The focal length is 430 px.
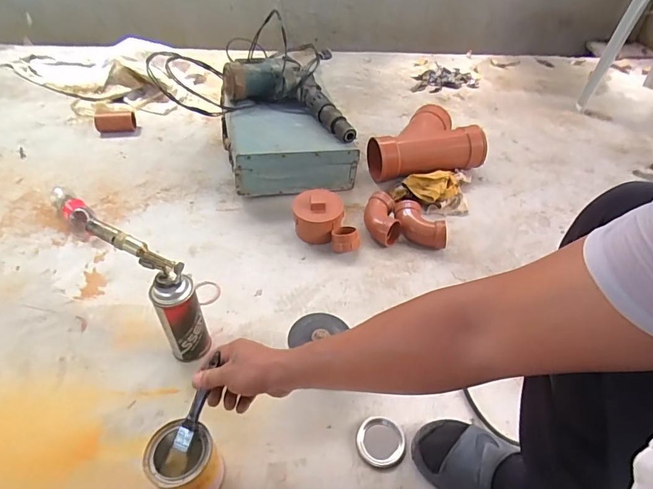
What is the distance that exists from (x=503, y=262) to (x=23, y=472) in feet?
2.91

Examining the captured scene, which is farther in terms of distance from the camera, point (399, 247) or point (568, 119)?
point (568, 119)

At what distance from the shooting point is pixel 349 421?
25.90 inches

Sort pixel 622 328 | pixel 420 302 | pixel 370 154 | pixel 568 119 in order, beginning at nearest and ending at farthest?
1. pixel 622 328
2. pixel 420 302
3. pixel 370 154
4. pixel 568 119

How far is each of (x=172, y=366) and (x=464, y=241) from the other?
63.5 cm

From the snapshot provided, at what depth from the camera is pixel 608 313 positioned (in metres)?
0.28

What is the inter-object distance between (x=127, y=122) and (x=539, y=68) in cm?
133.7

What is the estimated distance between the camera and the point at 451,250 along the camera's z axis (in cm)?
91.2

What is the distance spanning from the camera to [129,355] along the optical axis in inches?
29.27

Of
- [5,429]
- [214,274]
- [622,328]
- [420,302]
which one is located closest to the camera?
[622,328]

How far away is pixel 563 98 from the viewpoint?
130.8 cm

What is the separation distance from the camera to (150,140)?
1.23m

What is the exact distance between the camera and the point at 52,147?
3.853ft

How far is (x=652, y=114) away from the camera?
1.25 metres

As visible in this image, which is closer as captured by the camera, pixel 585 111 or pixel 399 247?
pixel 399 247

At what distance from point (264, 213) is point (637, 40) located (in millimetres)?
1491

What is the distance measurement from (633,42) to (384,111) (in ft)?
3.16

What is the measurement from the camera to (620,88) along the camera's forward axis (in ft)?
4.34

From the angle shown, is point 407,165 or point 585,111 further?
point 585,111

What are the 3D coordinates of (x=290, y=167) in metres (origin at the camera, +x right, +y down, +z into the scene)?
(-0.083, -0.179, 0.985)

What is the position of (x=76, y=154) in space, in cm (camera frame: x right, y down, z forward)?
(-66.7, -24.0, 115.5)

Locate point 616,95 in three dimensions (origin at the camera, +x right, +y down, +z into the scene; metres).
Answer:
(0.908, -0.468, 1.306)

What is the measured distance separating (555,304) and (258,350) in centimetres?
34.9
